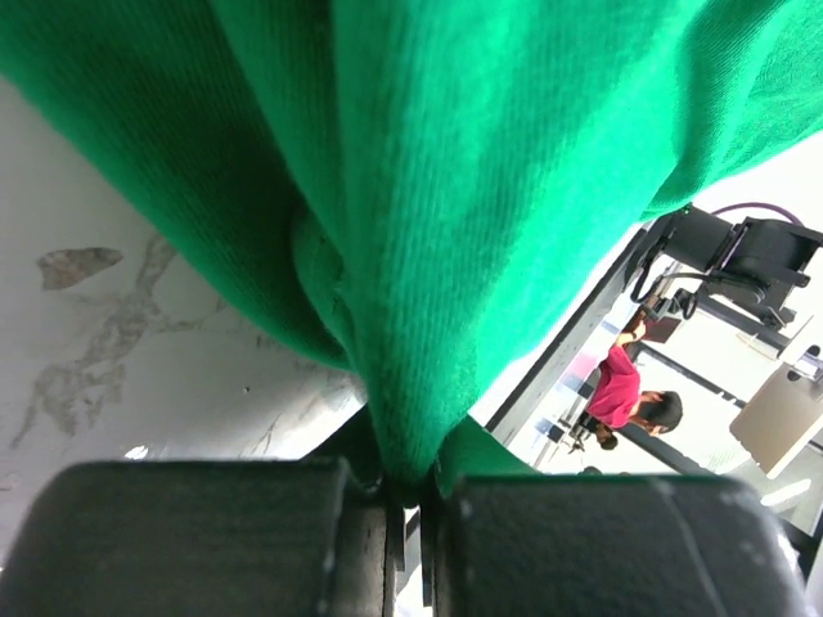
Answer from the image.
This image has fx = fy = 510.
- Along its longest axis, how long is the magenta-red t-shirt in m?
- 0.39 m
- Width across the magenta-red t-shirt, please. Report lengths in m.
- 0.20 m
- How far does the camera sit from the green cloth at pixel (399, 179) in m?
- 0.06 m
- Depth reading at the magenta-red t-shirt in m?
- 2.66 m
